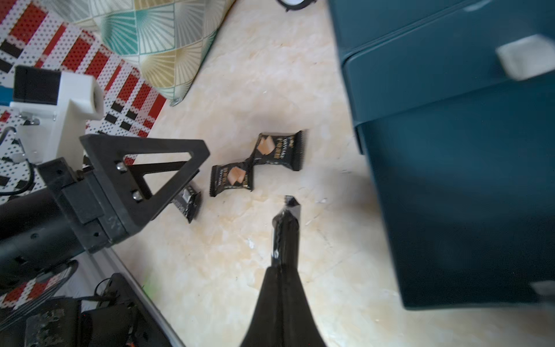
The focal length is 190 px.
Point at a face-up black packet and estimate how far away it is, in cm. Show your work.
Location: (188, 200)
Edges: (180, 211), (200, 192)
Apparent span = √((200 - 180)² + (211 - 192)²) = 28 px
Physical span ≈ 4.6 cm
Distance = focal length · physical span / apparent span = 190 · 4.6 / 28 = 31.2 cm
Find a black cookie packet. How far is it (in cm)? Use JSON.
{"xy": [278, 148], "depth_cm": 28.4}
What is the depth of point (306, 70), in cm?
33.5
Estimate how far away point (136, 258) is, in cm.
37.7
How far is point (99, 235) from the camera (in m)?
0.133
